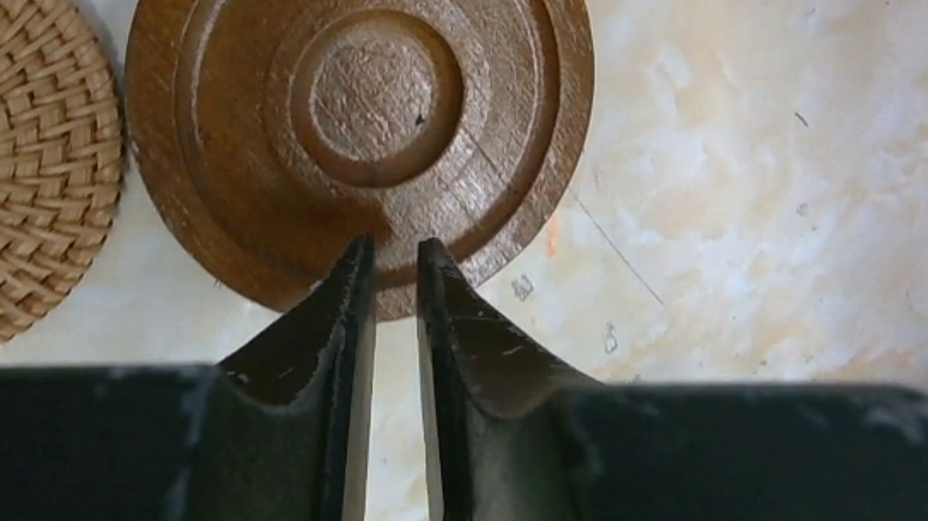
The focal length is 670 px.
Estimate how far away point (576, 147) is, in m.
0.169
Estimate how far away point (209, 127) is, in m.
0.140
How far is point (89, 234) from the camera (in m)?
0.141
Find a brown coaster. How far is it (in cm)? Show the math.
Location: (359, 57)
Opposite edges: (127, 76), (592, 76)
Apparent size = 592 - 127 = 465 px
Real size ≈ 10.7 cm
Distance = focal length · real size / apparent size = 670 · 10.7 / 465 = 15.4 cm
